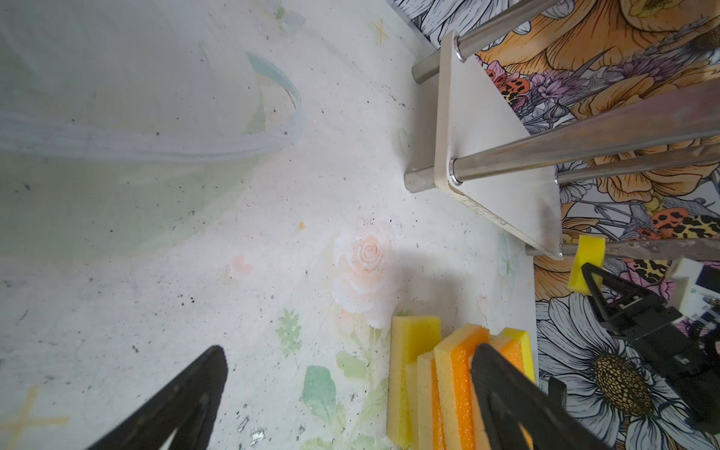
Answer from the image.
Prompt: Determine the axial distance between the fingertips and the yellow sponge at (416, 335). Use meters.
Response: About 0.130 m.

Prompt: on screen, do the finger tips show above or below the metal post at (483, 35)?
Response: Below.

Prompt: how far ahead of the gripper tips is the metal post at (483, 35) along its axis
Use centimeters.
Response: About 29.1 cm.

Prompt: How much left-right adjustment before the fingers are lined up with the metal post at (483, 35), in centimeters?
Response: 15.4 cm right.

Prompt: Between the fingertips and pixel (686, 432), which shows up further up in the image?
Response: The fingertips.

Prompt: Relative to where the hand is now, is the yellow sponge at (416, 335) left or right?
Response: Right.

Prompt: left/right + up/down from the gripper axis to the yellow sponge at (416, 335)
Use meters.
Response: 0.070 m right / 0.144 m down.

